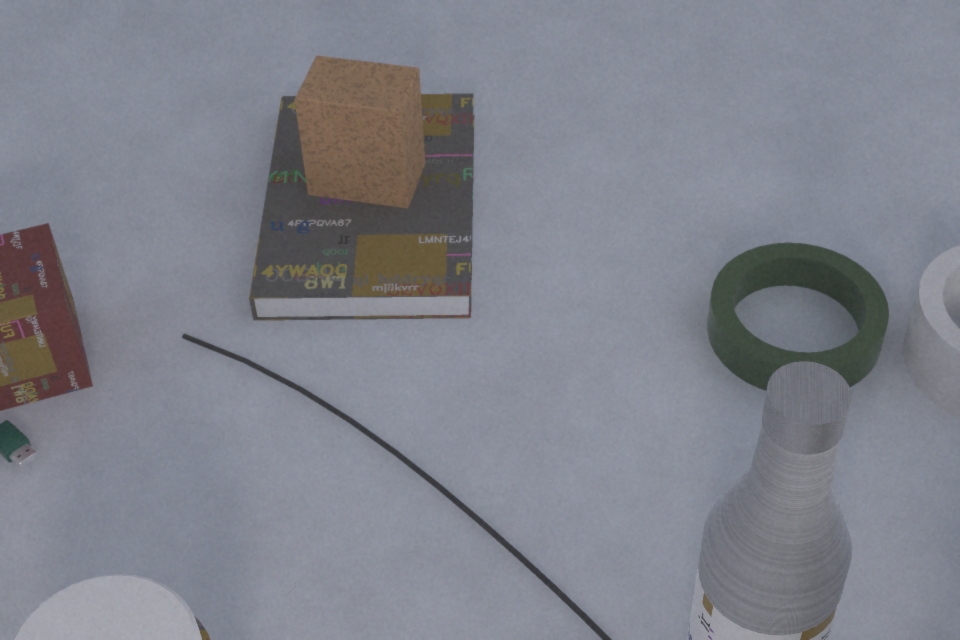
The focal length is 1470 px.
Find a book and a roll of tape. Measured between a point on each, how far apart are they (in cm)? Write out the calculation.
Book: pixel (370, 240), depth ≈ 89.6 cm
Roll of tape: pixel (803, 273), depth ≈ 87.9 cm
Offset across the image ≈ 26.2 cm
Depth offset = 89.6 - 87.9 = 1.7 cm
Distance = √(offset across the image² + depth offset²) = √(26.2² + 1.7²) = 26.3 cm
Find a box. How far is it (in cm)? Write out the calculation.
Position in the image: (361, 130)
Opposite edges: (351, 200), (368, 62)
Span in pixels = √((368 - 351)² + (200 - 62)²) = 139 px
Real span ≈ 8.7 cm
Depth = focal length · real span / span in pixels = 1470 · 8.7 / 139 = 92.0 cm
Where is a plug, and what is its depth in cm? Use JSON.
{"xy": [15, 445], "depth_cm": 80.5}
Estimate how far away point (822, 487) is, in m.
0.550
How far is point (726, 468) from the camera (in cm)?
79.5
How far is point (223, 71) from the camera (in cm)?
104.8
